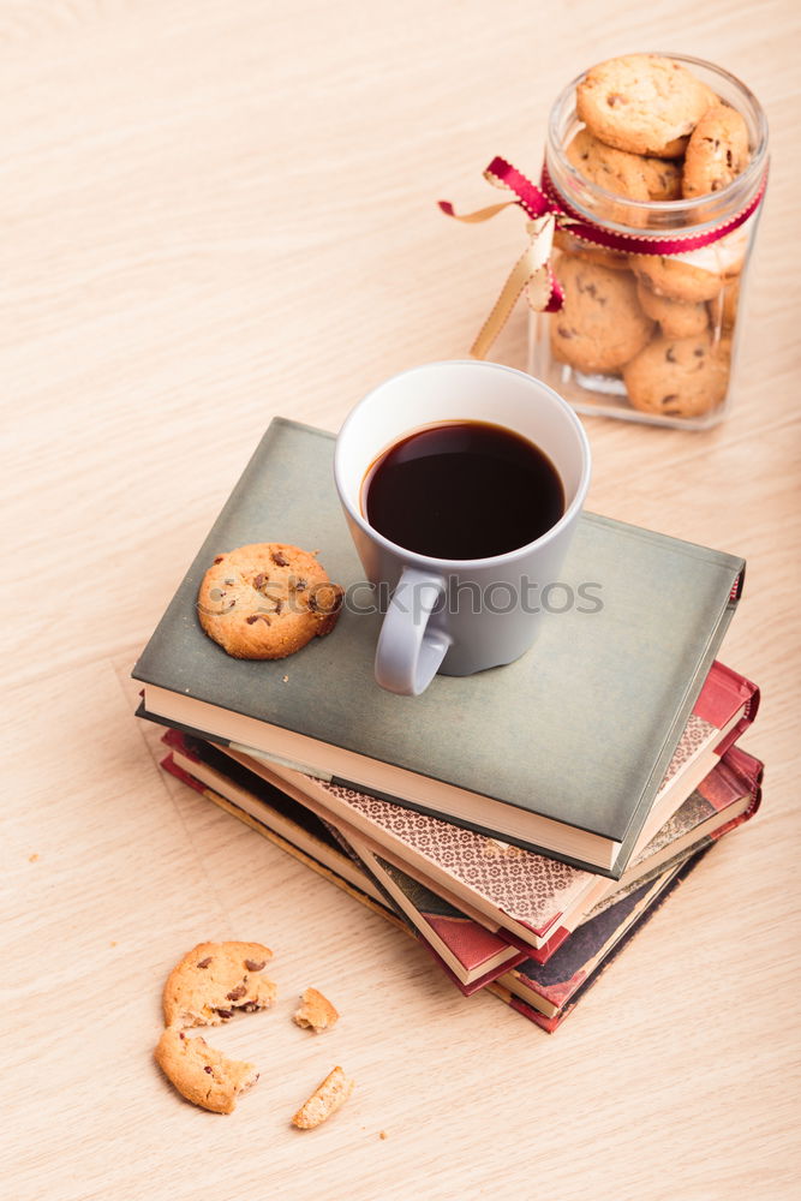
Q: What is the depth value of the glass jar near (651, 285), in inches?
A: 32.0 inches
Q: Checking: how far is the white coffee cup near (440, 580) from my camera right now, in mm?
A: 670 millimetres
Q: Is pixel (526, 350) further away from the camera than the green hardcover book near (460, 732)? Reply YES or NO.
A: YES
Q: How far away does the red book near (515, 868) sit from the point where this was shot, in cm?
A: 72.2 centimetres
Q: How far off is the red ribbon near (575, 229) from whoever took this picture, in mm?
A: 811 millimetres
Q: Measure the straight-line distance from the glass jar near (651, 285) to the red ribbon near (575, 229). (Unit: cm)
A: 3.8 centimetres
